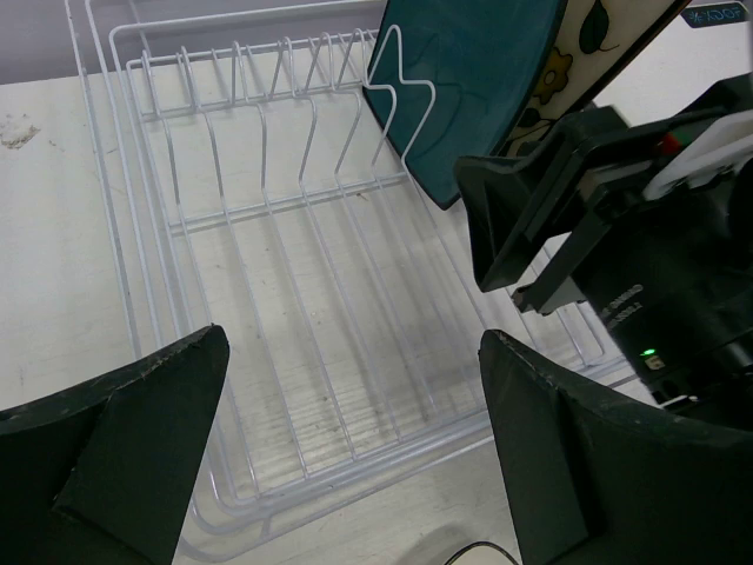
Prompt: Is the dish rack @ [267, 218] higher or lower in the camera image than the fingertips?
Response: higher

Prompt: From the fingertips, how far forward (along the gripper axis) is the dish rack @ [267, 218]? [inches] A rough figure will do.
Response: about 7 in

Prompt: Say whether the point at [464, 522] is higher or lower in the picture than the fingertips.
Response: lower

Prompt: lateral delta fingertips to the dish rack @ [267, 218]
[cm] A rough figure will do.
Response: left 7 cm

